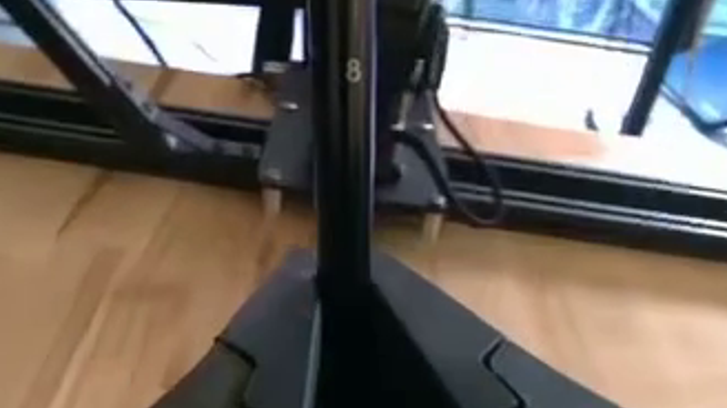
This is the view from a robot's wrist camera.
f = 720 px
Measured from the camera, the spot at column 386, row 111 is forty-seven centimetres away.
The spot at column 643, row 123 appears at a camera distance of two hundred fifty-five centimetres.
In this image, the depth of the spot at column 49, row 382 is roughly thirty-two centimetres.
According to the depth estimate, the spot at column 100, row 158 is forty-seven centimetres from the camera.
